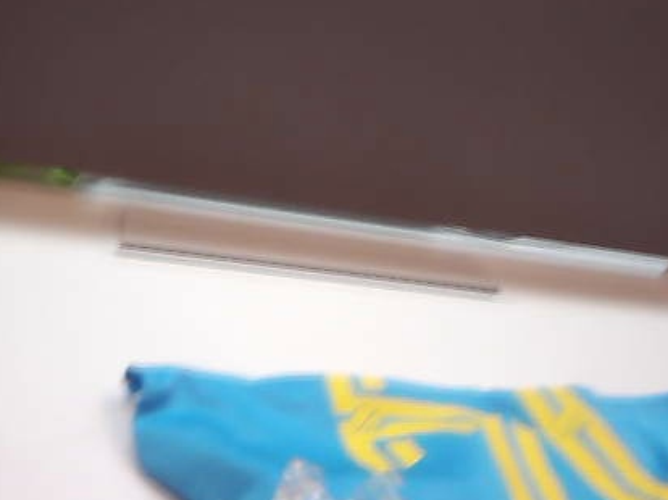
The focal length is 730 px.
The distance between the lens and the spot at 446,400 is 49.6 cm.
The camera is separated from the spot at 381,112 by 76.5 cm.
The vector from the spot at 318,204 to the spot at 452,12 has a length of 23.9 cm.
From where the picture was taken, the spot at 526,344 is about 64.6 cm away.
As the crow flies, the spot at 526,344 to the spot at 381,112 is 28.2 cm.
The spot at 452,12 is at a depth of 73.2 cm.
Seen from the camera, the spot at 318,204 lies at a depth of 80.1 cm.
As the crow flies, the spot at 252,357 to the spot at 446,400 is 13.7 cm.
